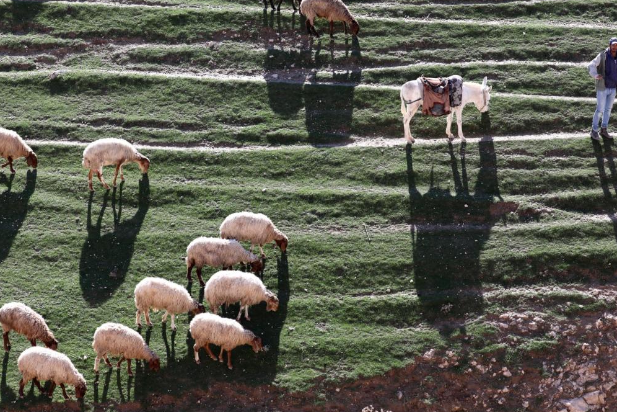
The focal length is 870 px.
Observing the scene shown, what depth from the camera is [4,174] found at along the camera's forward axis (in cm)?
2731

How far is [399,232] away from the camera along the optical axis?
25272mm

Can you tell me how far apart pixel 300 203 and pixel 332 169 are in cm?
193

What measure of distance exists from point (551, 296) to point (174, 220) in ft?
35.5

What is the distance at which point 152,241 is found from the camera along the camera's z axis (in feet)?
81.7

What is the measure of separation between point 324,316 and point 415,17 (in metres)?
15.4

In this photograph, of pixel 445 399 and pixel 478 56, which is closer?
pixel 445 399

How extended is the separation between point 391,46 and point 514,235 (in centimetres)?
1022

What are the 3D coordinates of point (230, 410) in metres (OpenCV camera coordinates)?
(-1.87, 4.91, 21.12)

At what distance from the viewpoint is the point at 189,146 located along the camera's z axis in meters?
28.4

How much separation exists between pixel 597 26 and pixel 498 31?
388 cm

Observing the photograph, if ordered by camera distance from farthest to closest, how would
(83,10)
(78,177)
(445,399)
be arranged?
(83,10) > (78,177) > (445,399)

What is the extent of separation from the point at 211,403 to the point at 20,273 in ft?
22.7

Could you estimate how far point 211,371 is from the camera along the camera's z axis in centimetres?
2179

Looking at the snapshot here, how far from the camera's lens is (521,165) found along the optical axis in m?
27.3

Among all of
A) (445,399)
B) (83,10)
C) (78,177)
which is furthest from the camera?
(83,10)

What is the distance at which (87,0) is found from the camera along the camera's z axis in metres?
35.0

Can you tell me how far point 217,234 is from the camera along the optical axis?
2512cm

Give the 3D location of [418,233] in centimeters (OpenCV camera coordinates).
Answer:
(317, 79, 2518)

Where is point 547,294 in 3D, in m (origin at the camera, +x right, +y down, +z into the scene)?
(6.44, 2.38, 23.56)

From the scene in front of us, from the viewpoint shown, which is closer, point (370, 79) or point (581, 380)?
point (581, 380)

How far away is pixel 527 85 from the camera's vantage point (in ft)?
99.9

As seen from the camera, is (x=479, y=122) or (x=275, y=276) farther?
(x=479, y=122)
